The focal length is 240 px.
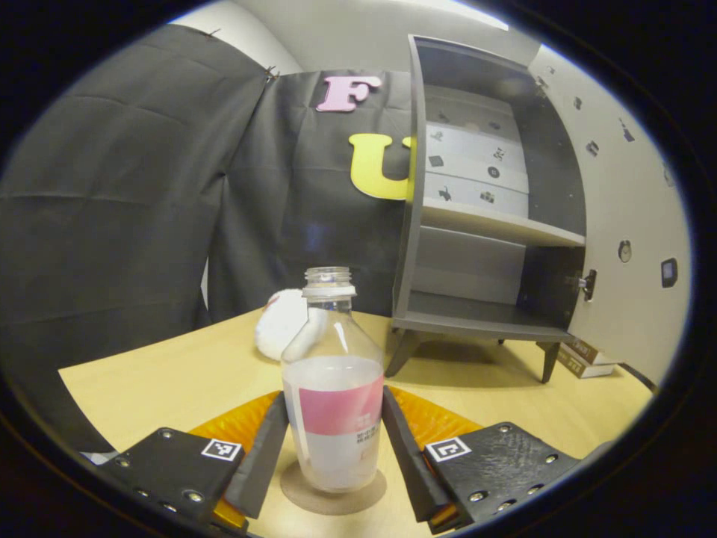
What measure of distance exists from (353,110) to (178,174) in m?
0.791

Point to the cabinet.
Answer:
(485,224)

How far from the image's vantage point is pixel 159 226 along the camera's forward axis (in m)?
0.621

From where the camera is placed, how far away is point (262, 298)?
957 mm

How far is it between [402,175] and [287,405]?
2.851ft

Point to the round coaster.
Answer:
(320, 498)

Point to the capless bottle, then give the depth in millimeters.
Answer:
(333, 388), 102 millimeters

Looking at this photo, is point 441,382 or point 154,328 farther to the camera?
point 154,328

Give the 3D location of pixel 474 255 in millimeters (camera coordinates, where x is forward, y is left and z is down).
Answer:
(613, -326, -44)

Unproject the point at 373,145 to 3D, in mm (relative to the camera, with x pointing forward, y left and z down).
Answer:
(823, -72, -550)

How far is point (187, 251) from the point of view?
0.765 meters

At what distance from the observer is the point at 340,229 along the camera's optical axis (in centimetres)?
86.3

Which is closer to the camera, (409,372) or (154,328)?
(409,372)

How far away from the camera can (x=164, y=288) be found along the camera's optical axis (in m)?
0.674

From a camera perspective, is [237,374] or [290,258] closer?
[237,374]

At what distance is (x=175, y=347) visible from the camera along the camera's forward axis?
35.5 centimetres

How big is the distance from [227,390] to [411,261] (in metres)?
0.369

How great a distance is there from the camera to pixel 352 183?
0.841m

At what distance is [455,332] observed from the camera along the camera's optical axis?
357 mm

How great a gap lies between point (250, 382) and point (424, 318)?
12.50 inches
